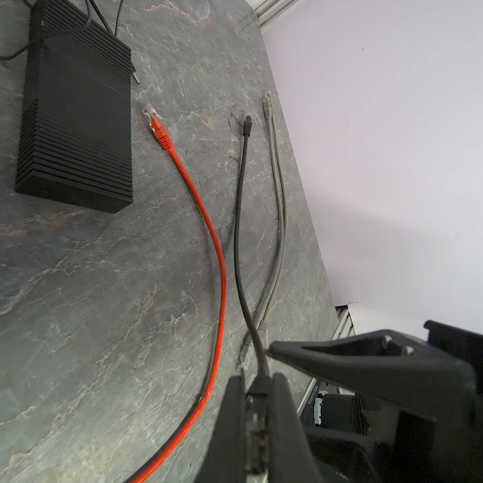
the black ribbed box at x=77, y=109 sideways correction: Left 12.0 cm.
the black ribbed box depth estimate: 19.3 cm.
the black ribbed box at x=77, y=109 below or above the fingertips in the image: Above.
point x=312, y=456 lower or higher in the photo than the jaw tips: Lower.
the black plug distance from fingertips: 2.0 cm.
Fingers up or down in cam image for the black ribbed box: Up.
